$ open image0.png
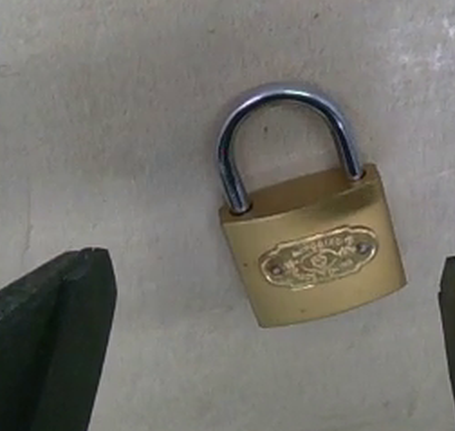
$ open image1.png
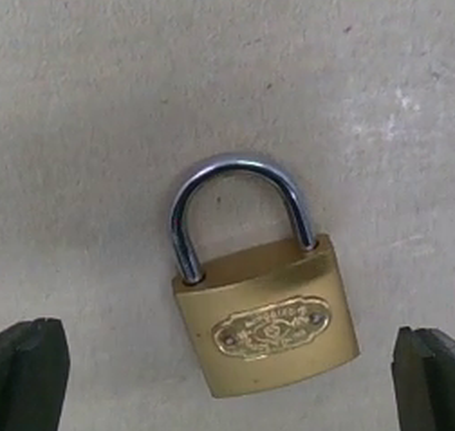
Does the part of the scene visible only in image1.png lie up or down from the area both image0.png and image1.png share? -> up
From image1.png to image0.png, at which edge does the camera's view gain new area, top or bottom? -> bottom
